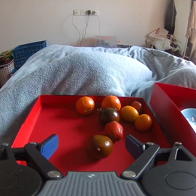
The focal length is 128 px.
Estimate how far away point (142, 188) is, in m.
0.046
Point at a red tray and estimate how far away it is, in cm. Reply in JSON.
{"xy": [61, 122], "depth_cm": 25.4}
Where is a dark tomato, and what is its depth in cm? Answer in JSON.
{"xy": [101, 146], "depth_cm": 16.8}
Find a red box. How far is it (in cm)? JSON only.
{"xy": [165, 105], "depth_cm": 24.2}
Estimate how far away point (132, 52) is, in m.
0.930
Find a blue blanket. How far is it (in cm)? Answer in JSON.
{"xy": [89, 71], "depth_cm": 28.4}
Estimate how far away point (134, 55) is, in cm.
87.3
